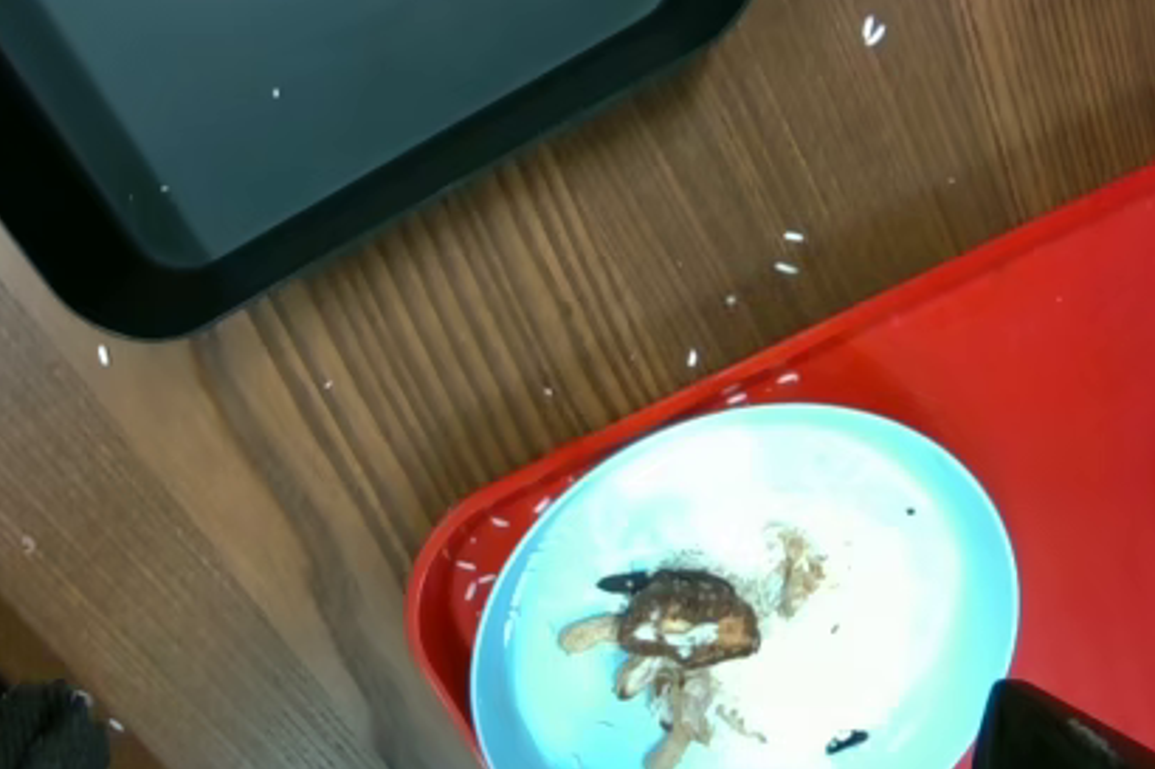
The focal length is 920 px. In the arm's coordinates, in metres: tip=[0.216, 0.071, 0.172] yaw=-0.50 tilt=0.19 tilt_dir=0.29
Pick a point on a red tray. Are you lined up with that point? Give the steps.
Red tray: at (1142, 345)
Where the gripper would land: (453, 318)
Gap right in the picture ≈ 0.228 m
Gap up in the picture ≈ -0.012 m
Picture right, in the arm's axes = (cos(yaw), sin(yaw)) = (cos(-0.50), sin(-0.50)) = (0.878, -0.479)
Picture up, in the arm's axes = (-sin(yaw), cos(yaw)) = (0.479, 0.878)
Move = gap right * picture right + gap up * picture up = 0.228 * (0.878, -0.479) + (-0.012) * (0.479, 0.878) = (0.194, -0.120) m
New position = tip + move = (0.216, 0.071) + (0.194, -0.120) = (0.410, -0.049) m
Distance to move = sqrt(0.194^2 + (-0.120)^2) = 0.228 m
Lined up (within 0.02 m)? 0.228 >= 0.02, so no
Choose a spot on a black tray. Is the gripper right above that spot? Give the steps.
Black tray: at (147, 291)
Where the gripper would land: (453, 318)
Gap right in the picture ≈ -0.081 m
Gap up in the picture ≈ 0.014 m
Picture right, in the arm's axes = (cos(yaw), sin(yaw)) = (cos(-0.50), sin(-0.50)) = (0.878, -0.479)
Picture up, in the arm's axes = (-sin(yaw), cos(yaw)) = (0.479, 0.878)
Move = gap right * picture right + gap up * picture up = -0.081 * (0.878, -0.479) + 0.014 * (0.479, 0.878) = (-0.064, 0.051) m
New position = tip + move = (0.216, 0.071) + (-0.064, 0.051) = (0.152, 0.122) m
Distance to move = sqrt((-0.064)^2 + 0.051^2) = 0.082 m
Lined up (within 0.02 m)? 0.082 >= 0.02, so no
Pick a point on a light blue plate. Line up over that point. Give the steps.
Light blue plate: at (823, 469)
Where the gripper would land: (453, 318)
Gap right in the picture ≈ 0.117 m
Gap up in the picture ≈ -0.049 m
Picture right, in the arm's axes = (cos(yaw), sin(yaw)) = (cos(-0.50), sin(-0.50)) = (0.878, -0.479)
Picture up, in the arm's axes = (-sin(yaw), cos(yaw)) = (0.479, 0.878)
Move = gap right * picture right + gap up * picture up = 0.117 * (0.878, -0.479) + (-0.049) * (0.479, 0.878) = (0.079, -0.099) m
New position = tip + move = (0.216, 0.071) + (0.079, -0.099) = (0.295, -0.028) m
Distance to move = sqrt(0.079^2 + (-0.099)^2) = 0.127 m
Lined up already (within 0.02 m)? 0.127 >= 0.02, so no
